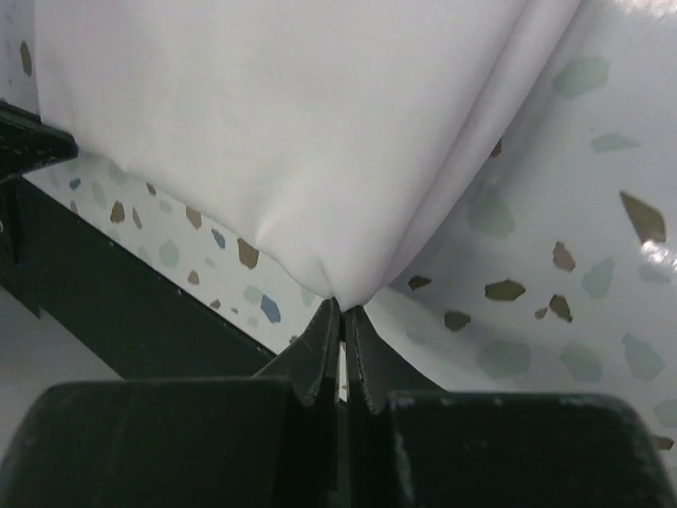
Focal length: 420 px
Question: distance from camera to the point at (x=336, y=19)?
Answer: About 137 mm

Question: Is the point at (x=47, y=65) nearer the camera than the point at (x=416, y=228), or is it the reverse?
Answer: The point at (x=416, y=228)

Question: distance from camera to the point at (x=268, y=372)?
Answer: About 85 mm

Question: What's the camera depth reading for the point at (x=499, y=169)?
Answer: About 136 mm

Question: How far is the point at (x=470, y=79) from where the picture was taken?
Answer: About 122 mm

Question: Based on this photo, what's the distance between the point at (x=268, y=372) and the point at (x=571, y=24)?
Answer: About 122 mm

Question: From this vantage point, how far off is the point at (x=571, y=24)?
Answer: About 115 mm

